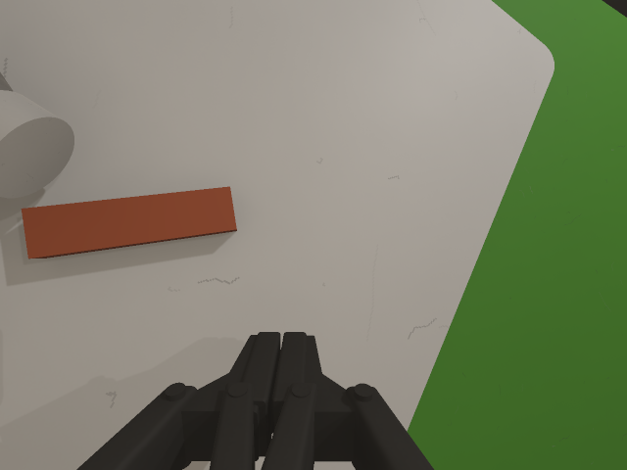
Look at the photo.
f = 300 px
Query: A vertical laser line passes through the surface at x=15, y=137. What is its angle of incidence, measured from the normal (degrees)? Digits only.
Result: 90
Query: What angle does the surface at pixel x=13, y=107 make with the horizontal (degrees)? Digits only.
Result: 42
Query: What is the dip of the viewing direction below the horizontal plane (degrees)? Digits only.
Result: 76
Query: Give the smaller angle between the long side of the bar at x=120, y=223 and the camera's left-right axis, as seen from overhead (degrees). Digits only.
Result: 9
